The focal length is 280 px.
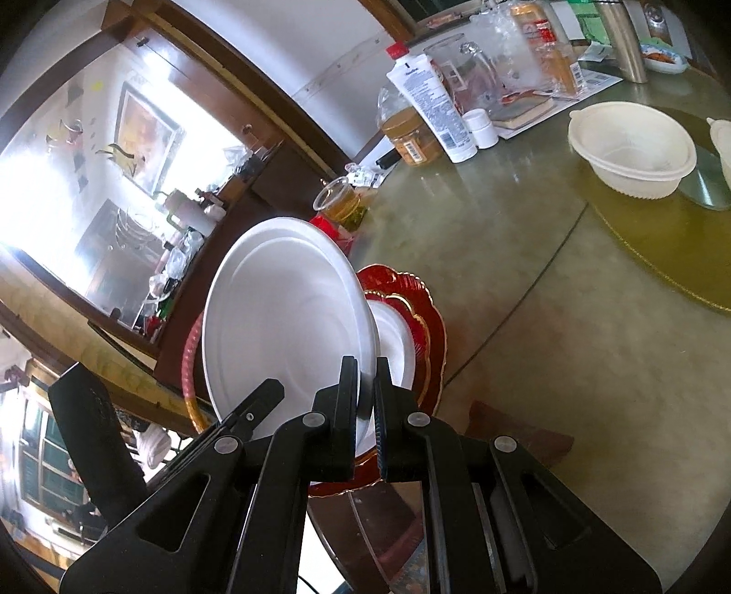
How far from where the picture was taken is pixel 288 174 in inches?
51.23

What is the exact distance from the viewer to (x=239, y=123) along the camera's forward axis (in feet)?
3.963

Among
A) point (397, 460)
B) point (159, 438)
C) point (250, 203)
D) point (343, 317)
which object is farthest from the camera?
point (159, 438)

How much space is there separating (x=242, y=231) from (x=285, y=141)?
587 millimetres

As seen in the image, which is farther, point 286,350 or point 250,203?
point 250,203

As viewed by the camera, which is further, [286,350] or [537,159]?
[537,159]

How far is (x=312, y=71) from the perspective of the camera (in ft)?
4.173

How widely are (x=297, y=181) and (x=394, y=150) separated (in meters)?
0.992

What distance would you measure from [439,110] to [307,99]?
163.5 centimetres

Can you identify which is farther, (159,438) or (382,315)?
(159,438)

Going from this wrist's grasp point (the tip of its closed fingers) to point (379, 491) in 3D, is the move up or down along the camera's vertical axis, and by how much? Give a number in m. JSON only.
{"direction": "down", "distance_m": 0.128}

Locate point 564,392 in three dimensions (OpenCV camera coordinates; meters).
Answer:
(0.149, 0.069, 0.160)

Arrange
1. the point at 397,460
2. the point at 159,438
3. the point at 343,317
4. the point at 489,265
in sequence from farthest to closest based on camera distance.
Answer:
1. the point at 159,438
2. the point at 489,265
3. the point at 343,317
4. the point at 397,460

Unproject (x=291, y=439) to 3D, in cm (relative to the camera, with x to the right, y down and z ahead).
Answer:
(-2.0, 4.0, 7.1)

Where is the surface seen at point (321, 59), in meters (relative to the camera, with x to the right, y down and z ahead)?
(-0.237, -1.394, 1.184)

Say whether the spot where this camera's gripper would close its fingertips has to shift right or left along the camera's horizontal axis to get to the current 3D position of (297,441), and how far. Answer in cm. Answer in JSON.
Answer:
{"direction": "left", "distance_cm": 1.9}

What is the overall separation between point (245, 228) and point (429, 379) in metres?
1.130

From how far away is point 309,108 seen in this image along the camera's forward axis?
4.990 feet

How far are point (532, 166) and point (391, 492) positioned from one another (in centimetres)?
38.8

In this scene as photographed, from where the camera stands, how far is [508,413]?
181mm

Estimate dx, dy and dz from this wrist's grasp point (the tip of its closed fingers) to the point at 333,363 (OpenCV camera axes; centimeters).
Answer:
(-1.9, 0.4, 4.5)

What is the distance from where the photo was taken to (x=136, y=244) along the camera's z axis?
89.6 centimetres

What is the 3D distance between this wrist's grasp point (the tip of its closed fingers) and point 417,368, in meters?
0.067

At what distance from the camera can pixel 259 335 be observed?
0.647 feet

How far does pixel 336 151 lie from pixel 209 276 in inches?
43.34

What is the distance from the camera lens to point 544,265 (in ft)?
0.723

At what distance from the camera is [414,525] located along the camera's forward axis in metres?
0.167
